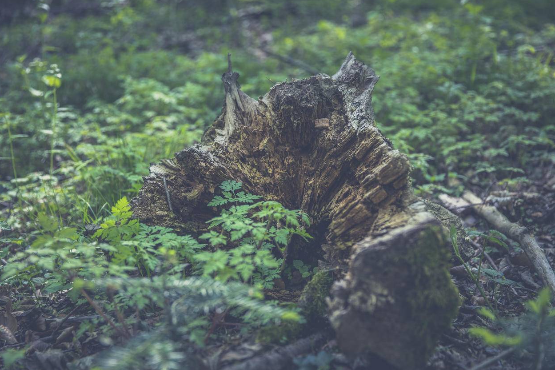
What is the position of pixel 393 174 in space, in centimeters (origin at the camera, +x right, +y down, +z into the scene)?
(77, -7, 244)

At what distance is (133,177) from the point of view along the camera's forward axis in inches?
142

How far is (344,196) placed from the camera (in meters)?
2.72

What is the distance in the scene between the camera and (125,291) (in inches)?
93.5

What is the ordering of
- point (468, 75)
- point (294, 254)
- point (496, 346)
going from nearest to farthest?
point (496, 346) → point (294, 254) → point (468, 75)

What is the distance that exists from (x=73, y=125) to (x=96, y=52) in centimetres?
285

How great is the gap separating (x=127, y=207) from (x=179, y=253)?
1.61ft

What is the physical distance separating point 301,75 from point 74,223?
4452mm

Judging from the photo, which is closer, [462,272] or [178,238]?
[178,238]

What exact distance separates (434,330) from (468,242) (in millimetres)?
1174

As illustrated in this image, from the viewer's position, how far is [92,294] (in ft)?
9.16

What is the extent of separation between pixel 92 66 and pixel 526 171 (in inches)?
275

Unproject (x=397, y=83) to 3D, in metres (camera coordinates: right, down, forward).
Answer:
(1.80, -1.52, 5.56)

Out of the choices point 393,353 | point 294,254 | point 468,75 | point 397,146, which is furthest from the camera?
point 468,75

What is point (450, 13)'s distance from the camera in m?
8.58

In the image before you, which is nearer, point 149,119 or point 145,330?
point 145,330

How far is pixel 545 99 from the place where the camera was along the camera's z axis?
4867 millimetres

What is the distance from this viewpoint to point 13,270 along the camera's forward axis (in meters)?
1.92

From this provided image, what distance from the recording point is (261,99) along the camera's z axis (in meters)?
3.23

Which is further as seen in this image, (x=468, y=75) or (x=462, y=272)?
(x=468, y=75)

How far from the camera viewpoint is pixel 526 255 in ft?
10.1

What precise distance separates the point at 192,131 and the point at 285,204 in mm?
2658

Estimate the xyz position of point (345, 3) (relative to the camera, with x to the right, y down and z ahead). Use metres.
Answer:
(1.84, -4.92, 10.01)
